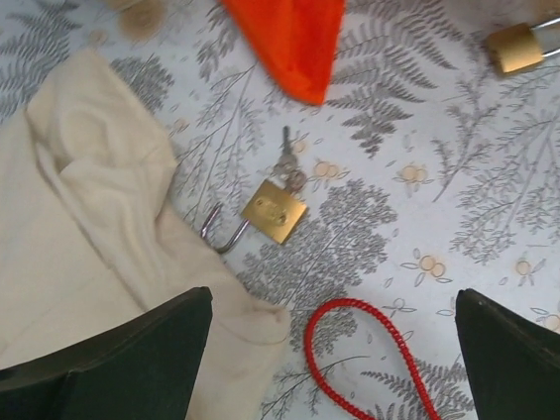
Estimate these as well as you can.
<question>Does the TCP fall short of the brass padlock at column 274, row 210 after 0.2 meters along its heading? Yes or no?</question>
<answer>No</answer>
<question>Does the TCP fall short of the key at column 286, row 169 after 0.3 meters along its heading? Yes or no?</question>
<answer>No</answer>
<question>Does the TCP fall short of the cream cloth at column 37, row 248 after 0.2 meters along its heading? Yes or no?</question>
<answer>No</answer>
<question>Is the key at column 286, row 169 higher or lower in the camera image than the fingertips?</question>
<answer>Higher</answer>
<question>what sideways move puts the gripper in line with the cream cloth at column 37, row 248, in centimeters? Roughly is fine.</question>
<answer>19 centimeters left</answer>
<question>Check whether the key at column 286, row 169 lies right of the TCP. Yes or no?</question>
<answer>No</answer>
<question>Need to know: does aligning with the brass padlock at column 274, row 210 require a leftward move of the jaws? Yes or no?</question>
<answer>Yes</answer>
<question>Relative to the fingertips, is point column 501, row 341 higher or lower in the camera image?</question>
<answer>Lower</answer>
